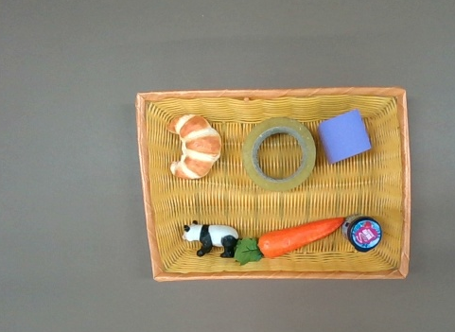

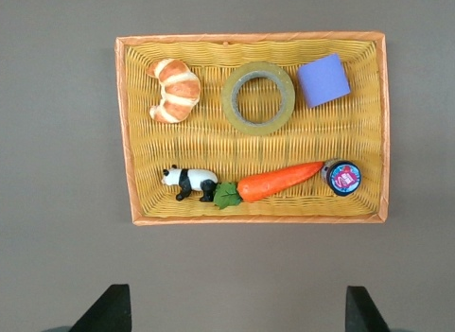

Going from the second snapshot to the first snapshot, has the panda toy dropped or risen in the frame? dropped
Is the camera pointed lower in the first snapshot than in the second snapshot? no
